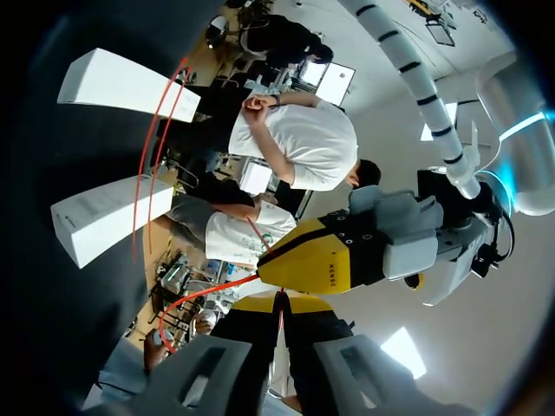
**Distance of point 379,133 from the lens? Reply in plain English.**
Looking through the camera, point 379,133 is about 126.1 in away.

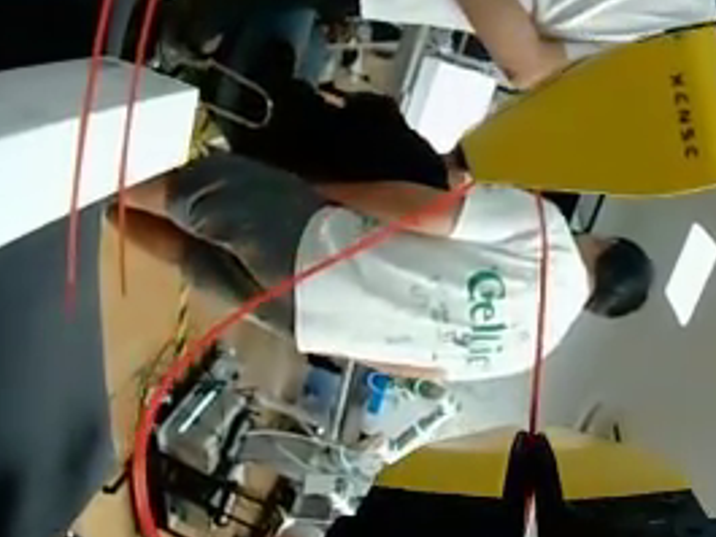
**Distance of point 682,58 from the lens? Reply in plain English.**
Looking through the camera, point 682,58 is about 2.9 in away.

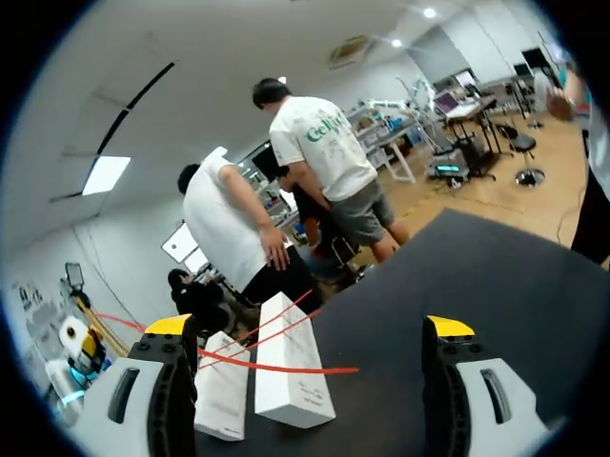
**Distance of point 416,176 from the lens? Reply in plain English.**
Looking through the camera, point 416,176 is about 105.4 in away.

